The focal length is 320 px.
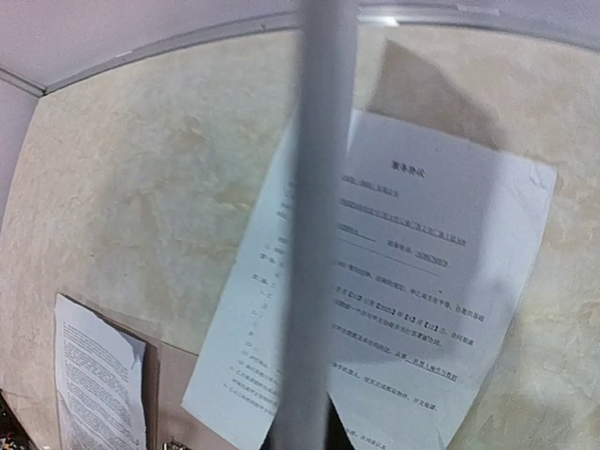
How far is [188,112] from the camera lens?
317mm

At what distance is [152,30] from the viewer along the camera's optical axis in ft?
1.17

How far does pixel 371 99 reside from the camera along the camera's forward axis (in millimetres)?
243

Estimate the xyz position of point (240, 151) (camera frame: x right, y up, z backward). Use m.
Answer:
(-0.055, 0.065, -0.280)

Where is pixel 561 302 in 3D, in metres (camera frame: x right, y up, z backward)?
(0.178, -0.054, -0.165)

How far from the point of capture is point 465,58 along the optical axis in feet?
0.72

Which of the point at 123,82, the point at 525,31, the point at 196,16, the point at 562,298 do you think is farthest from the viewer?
the point at 123,82

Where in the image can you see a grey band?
(314, 234)

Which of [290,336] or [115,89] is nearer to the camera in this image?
[290,336]

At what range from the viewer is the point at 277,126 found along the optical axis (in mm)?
270

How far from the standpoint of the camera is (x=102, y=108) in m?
0.40

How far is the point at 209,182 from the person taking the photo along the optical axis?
11.26 inches

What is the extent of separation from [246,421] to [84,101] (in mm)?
567

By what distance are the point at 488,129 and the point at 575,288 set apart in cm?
13.2

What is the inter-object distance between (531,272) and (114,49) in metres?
0.60

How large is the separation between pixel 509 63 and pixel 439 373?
0.816ft

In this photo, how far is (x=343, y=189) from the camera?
0.24 meters

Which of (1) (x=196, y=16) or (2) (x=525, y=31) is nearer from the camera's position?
(2) (x=525, y=31)
